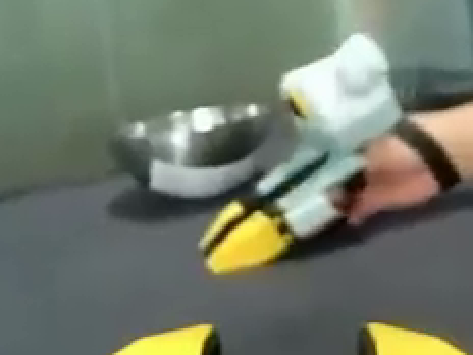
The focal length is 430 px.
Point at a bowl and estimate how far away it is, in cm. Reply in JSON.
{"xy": [198, 151], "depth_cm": 42.2}
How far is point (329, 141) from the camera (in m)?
0.33
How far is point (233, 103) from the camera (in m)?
0.93
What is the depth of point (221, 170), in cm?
44.0
